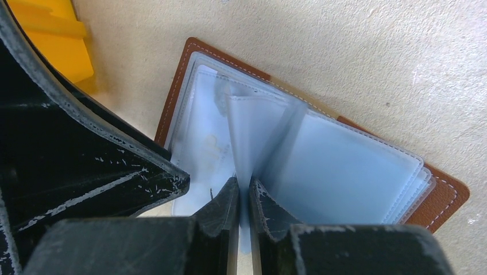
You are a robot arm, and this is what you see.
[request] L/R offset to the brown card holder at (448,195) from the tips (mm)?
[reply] 94 millimeters right
